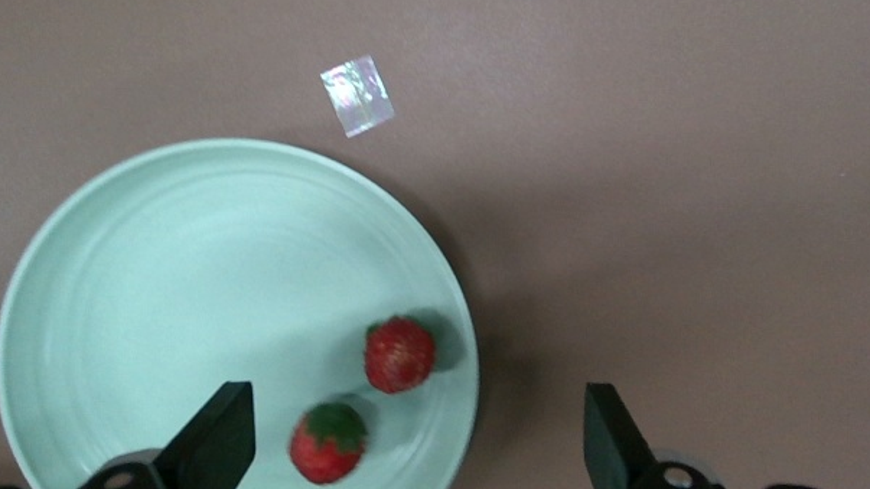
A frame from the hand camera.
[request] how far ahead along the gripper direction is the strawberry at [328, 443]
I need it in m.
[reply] 0.064 metres
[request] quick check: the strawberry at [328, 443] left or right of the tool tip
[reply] left
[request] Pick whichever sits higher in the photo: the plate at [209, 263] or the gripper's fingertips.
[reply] the plate at [209, 263]
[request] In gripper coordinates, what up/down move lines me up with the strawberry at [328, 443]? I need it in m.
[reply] down by 0.053 metres
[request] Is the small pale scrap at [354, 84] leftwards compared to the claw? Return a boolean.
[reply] true
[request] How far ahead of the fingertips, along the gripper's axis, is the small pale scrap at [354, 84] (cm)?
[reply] 9.1 centimetres
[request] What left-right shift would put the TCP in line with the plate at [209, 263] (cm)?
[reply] left by 10.0 centimetres
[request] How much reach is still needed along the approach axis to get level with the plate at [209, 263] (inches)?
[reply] 3.4 inches
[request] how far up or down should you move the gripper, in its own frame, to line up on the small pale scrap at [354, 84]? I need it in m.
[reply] up by 0.098 metres
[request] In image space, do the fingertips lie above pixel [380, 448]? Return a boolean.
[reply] true
